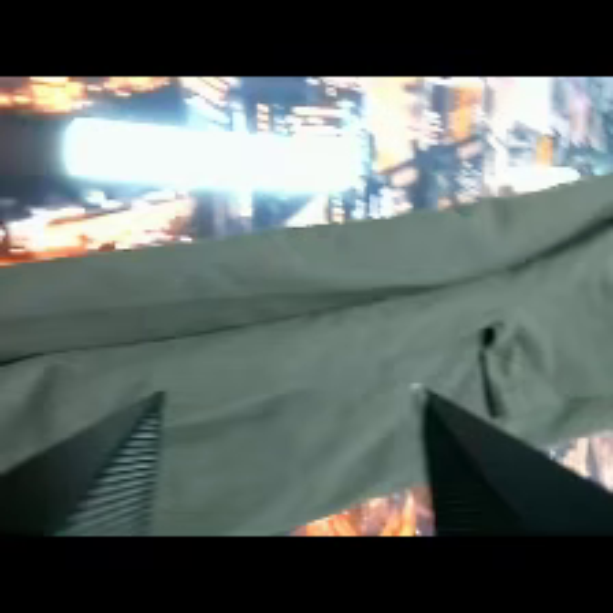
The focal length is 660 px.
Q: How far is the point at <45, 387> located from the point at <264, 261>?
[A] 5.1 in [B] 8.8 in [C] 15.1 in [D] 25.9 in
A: A
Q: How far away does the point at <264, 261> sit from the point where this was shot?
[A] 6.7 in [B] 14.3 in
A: B
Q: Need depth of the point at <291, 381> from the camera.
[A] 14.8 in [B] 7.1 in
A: A
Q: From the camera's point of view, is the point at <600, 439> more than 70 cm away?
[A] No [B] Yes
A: A
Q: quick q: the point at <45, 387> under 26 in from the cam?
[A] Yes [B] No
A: A
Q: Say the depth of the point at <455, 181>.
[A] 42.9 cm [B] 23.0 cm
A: A
